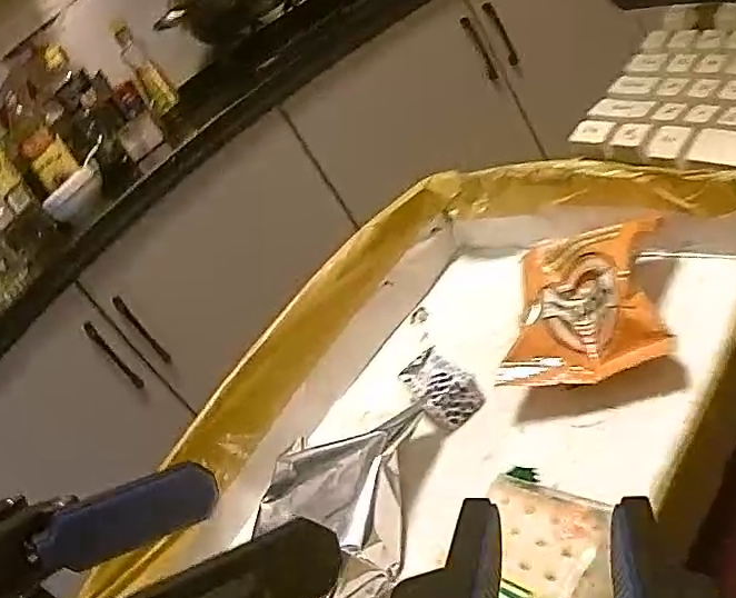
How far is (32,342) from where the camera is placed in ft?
2.944

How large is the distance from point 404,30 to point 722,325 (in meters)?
0.966

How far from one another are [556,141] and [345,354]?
1050mm

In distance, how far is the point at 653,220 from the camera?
0.244 meters

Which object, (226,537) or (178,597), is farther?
(226,537)

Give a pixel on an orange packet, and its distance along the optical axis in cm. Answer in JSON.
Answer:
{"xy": [584, 308], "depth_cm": 23.7}

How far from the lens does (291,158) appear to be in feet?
3.375

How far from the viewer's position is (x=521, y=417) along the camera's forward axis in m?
0.244

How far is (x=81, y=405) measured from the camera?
0.943 meters

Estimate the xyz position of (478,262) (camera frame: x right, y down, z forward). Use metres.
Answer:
(0.054, -0.018, 0.333)

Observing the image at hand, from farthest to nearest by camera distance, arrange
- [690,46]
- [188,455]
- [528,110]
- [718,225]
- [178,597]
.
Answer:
[528,110], [690,46], [188,455], [718,225], [178,597]

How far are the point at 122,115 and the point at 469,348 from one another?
113.3cm

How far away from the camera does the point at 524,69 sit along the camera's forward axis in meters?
1.183

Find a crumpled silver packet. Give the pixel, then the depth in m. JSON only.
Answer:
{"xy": [337, 492], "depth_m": 0.233}

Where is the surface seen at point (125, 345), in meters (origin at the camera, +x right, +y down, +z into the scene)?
(-0.360, 0.061, 0.959)

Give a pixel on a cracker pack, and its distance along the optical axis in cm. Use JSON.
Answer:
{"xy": [545, 570], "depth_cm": 16.5}

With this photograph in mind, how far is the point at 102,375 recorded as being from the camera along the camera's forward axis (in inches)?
37.46

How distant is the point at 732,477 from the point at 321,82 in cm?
95.0

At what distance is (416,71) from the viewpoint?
1.091 metres
